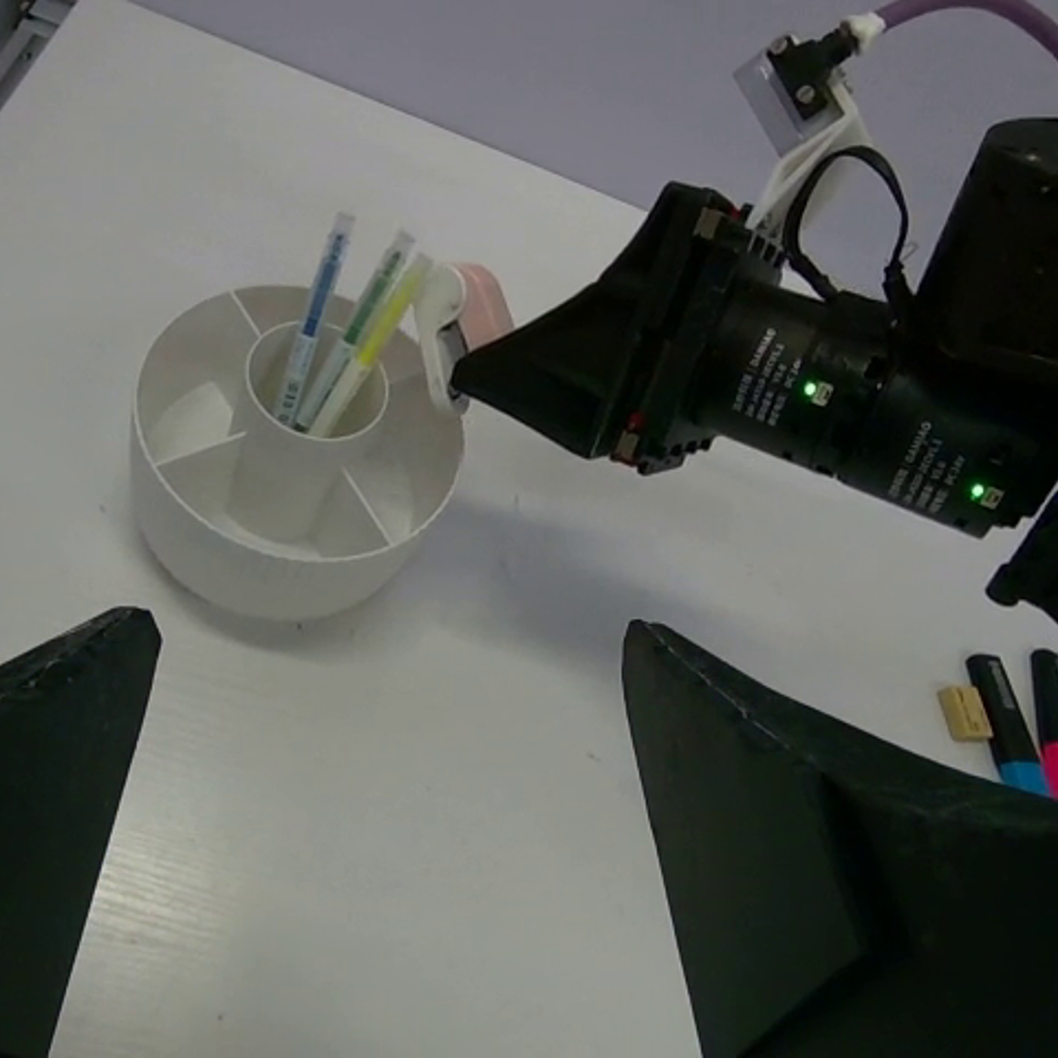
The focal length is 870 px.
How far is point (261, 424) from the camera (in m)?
0.354
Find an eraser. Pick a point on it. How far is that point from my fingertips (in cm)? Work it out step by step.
Where the fingertips would meet: at (383, 634), depth ≈ 14.9 cm
Eraser: at (964, 710), depth ≈ 53.9 cm
Forward = object depth - fingertip depth = 53.9 - 14.9 = 39.0 cm
Right of the fingertips ≈ 35.0 cm
Down from the fingertips ≈ 9.3 cm
Distance = sqrt(forward^2 + right^2 + down^2) = sqrt(39.0^2 + 35.0^2 + 9.3^2) = 53.2 cm
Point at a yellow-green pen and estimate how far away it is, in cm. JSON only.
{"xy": [411, 285], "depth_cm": 36.0}
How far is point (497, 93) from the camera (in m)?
0.638
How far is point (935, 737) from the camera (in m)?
0.538
